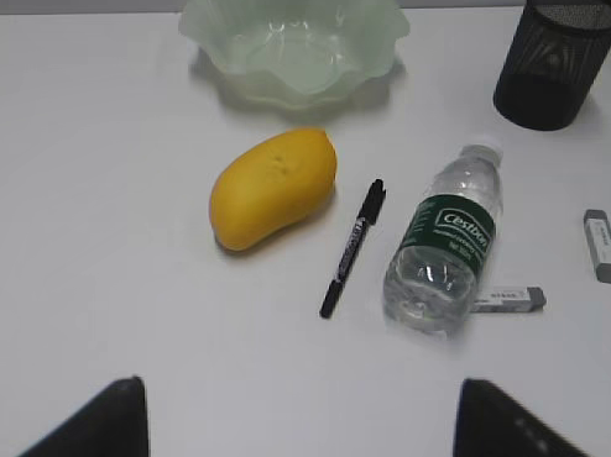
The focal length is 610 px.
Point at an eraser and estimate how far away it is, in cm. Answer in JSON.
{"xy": [600, 237], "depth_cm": 46.5}
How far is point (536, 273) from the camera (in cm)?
45.4
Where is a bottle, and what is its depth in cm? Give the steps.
Position in the image: (438, 262)
Opposite edges: (413, 218), (489, 248)
Size in the image = √((489 − 413)² + (248 − 218)²) = 82 px
Physical size ≈ 5.4 cm
Distance = focal length × physical size / size in the image = 610 × 5.4 / 82 = 40.2 cm
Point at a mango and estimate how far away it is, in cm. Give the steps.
Position in the image: (281, 179)
Opposite edges: (210, 219), (335, 152)
Size in the image = √((335 − 210)² + (219 − 152)²) = 142 px
Physical size ≈ 10.8 cm
Distance = focal length × physical size / size in the image = 610 × 10.8 / 142 = 46.4 cm
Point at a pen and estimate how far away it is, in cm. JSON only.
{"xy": [366, 219], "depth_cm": 47.1}
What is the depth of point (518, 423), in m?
0.097
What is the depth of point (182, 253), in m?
0.454
